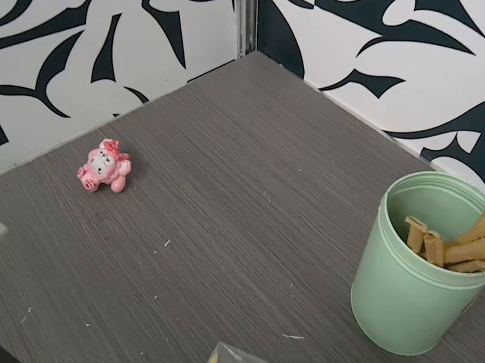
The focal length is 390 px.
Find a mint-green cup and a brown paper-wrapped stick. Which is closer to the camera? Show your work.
Mint-green cup: pixel (411, 298), depth: about 34.2 cm
Brown paper-wrapped stick: pixel (474, 252), depth: about 26.5 cm
Compare the depths: 26.5 < 34.2
Answer: brown paper-wrapped stick
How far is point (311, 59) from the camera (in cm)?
73.1
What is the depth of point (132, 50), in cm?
67.6
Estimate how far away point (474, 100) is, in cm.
54.5
